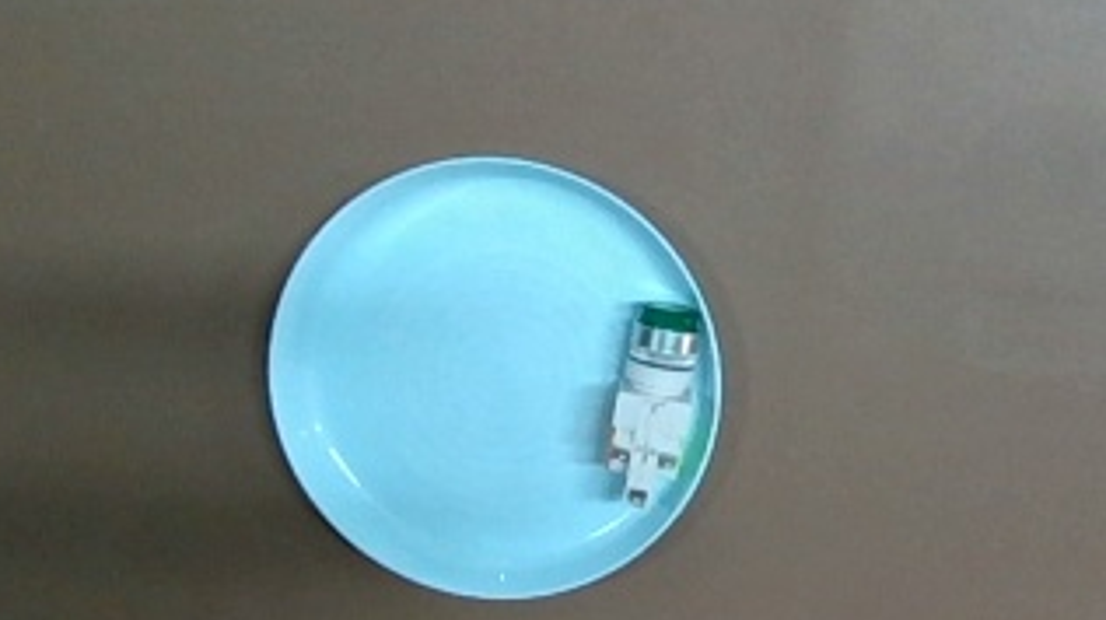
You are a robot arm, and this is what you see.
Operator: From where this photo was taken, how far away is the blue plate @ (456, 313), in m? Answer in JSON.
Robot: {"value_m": 0.563}
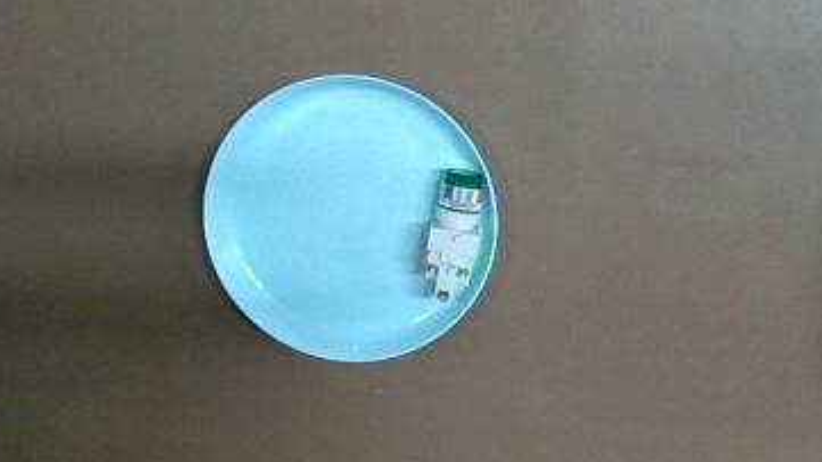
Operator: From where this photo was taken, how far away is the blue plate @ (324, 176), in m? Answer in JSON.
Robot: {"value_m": 0.563}
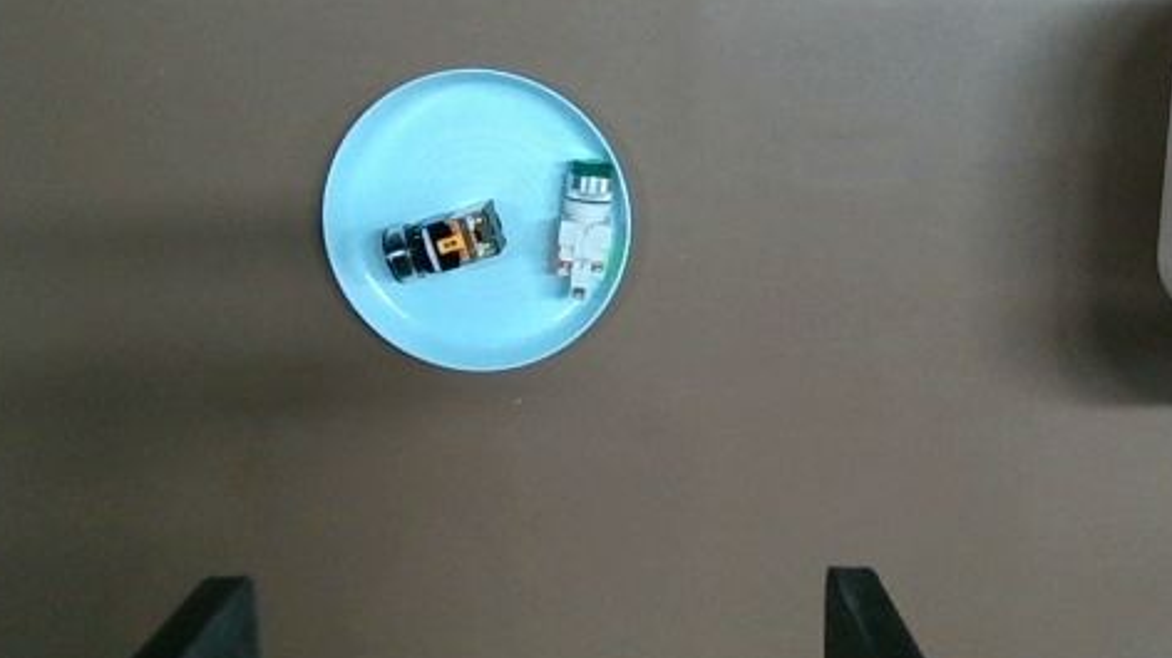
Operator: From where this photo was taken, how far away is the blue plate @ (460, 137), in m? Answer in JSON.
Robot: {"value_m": 0.583}
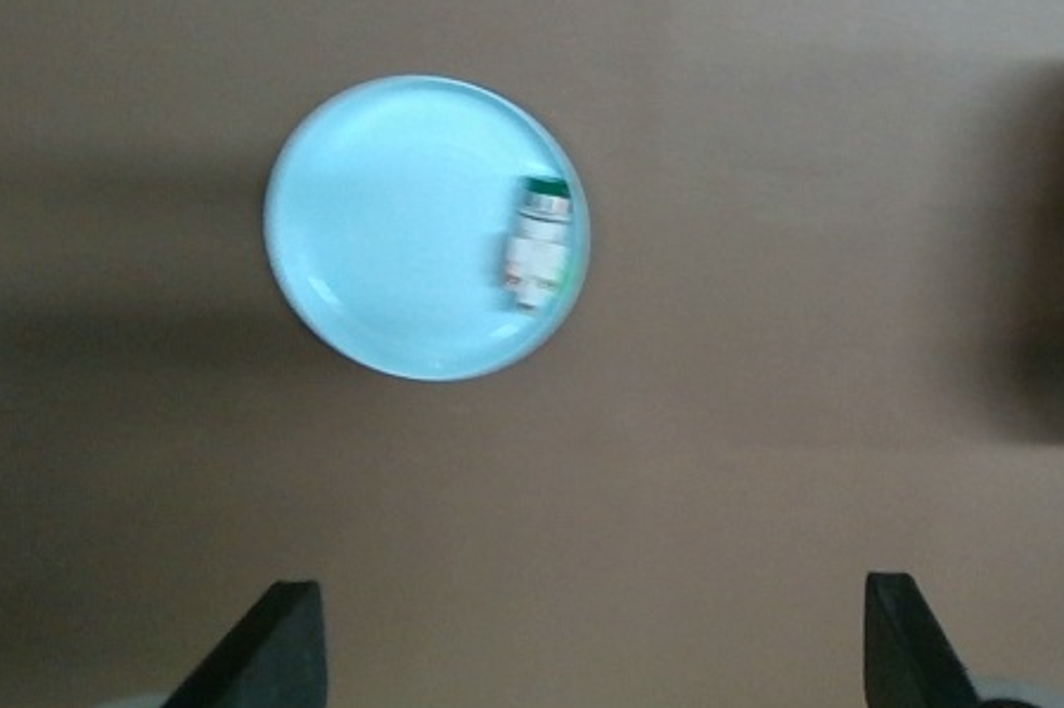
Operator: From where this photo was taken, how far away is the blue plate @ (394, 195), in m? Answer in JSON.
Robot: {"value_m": 0.554}
